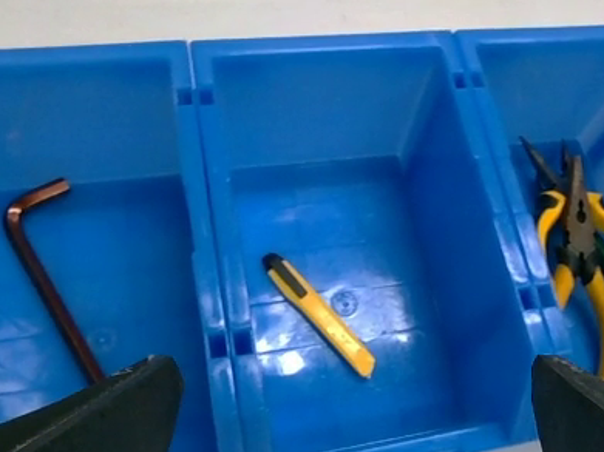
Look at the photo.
**Question:** What's the horizontal offset of the dark hex key located at x=44, y=281 from the tool tip in this view?
a: 193 mm to the left
b: 193 mm to the right
**Answer:** a: 193 mm to the left

**Question:** How far must I push the gripper forward so the fingertips line up with the dark hex key located at x=44, y=281?
a: 157 mm
b: 91 mm
**Answer:** a: 157 mm

